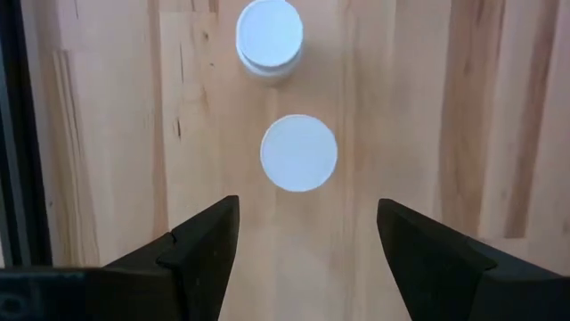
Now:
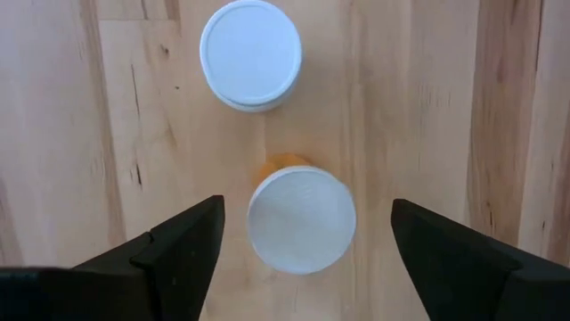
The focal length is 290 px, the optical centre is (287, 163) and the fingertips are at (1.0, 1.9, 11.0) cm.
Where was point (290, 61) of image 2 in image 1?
[296, 37]
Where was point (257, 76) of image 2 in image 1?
[273, 47]
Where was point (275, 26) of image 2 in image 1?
[286, 14]
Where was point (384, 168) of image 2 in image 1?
[369, 137]
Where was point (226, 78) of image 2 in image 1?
[252, 46]
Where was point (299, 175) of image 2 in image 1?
[298, 120]
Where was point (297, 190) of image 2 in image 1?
[296, 130]
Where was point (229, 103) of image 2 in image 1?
[252, 68]
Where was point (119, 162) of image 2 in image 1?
[165, 119]
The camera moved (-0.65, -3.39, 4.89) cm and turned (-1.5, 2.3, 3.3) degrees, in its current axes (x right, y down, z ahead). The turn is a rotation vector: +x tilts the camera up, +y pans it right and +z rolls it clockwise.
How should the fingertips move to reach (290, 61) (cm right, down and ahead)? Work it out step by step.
Match in image 1: (296, 37)
Lens distortion: small
Corrected for the turn = (296, 37) rotated by (1.5, -2.3, -3.3) degrees = (277, 28)
Shift in y = 28 − 61 = -33 px
Pixels from centre = 28 − 163 = -135 px
Depth = (focal length × move down − pixels from centre × move ahead) ÷ shift = (290 × (-3.39) − (-135) × 4.89) ÷ (-33) = (-983.1 − (-660.15)) ÷ (-33) = -322.95 ÷ (-33) = 9.8 cm
Right of the camera = (x − centre x) × depth ÷ focal length = (290 − 287) × 9.8 ÷ 290 = 0.1 cm
Down from the camera = (y − centre y) × depth ÷ focal length = (61 − 163) × 9.8 ÷ 290 = -3.4 cm
Offset = (right, down, depth) − fingertips = (0.1, -3.4, 9.8) − (1.0, 1.9, 11.0) = (-0.9, -5.3, -1.2) cm
Between the fingers? no
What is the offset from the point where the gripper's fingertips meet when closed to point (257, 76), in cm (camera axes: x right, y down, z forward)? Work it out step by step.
Match in image 1: (273, 47)
Lens distortion: small
Corrected for the turn = (273, 47) rotated by (1.5, -2.3, -3.3) degrees = (254, 39)
Shift in y = 39 − 76 = -37 px
Pixels from centre = 39 − 163 = -124 px
Depth = (focal length × move down − pixels from centre × move ahead) ÷ shift = (290 × (-3.39) − (-124) × 4.89) ÷ (-37) = (-983.1 − (-606.36)) ÷ (-37) = -376.74 ÷ (-37) = 10.2 cm
Right of the camera = (x − centre x) × depth ÷ focal length = (257 − 287) × 10.2 ÷ 290 = -1.1 cm
Down from the camera = (y − centre y) × depth ÷ focal length = (76 − 163) × 10.2 ÷ 290 = -3.1 cm
Offset = (right, down, depth) − fingertips = (-1.1, -3.1, 10.2) − (1.0, 1.9, 11.0) = (-2.1, -5.0, -0.8) cm
Between the fingers? no
